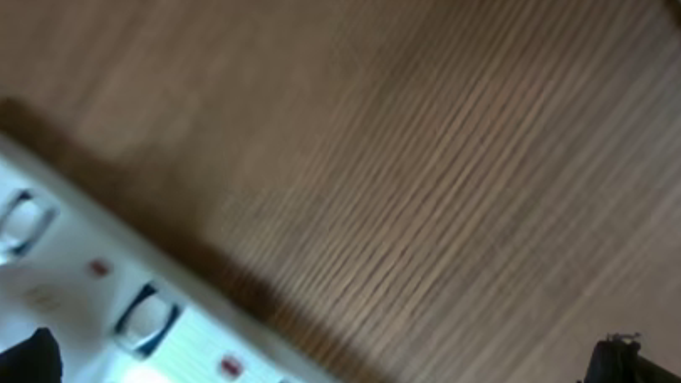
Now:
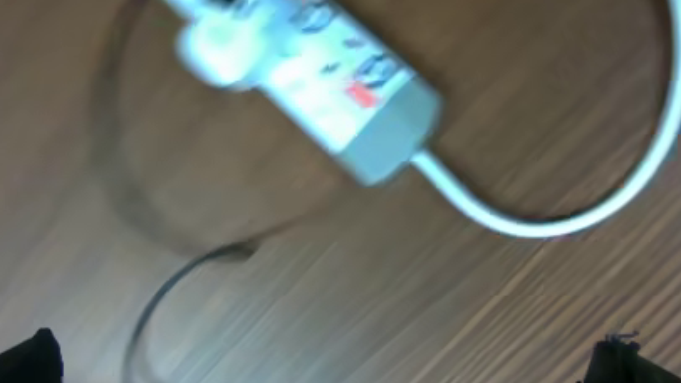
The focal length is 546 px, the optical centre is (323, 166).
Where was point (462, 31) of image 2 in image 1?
[423, 299]
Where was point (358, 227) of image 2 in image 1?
out of view
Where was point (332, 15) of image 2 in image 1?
[181, 304]
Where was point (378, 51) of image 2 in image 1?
[276, 369]
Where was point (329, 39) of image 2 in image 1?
[187, 359]
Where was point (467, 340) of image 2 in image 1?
out of view
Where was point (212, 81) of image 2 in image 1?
out of view
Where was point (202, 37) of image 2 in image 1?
out of view
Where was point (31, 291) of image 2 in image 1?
out of view
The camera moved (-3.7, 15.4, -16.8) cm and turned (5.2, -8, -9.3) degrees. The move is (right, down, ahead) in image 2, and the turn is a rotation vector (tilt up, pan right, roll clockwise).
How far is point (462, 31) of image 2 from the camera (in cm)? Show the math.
In image 1: (423, 299)
Lens distortion: small
With the camera's turn undone = (423, 299) rotated by (-5.2, 8, 9.3) degrees = (479, 380)
Parallax in y = 380 - 31 = 349 px
Pixels from centre = 380 - 166 = 214 px
Depth = (focal length * move down - pixels from centre * move ahead) / parallax = (546 * 15.4 - 214 * (-16.8)) / 349 = (8408.4 - (-3595.2)) / 349 = 12003.6 / 349 = 34.4 cm
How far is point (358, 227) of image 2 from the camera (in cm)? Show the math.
In image 1: out of view, so can't triangulate
Depth by eye: about 35.6 cm
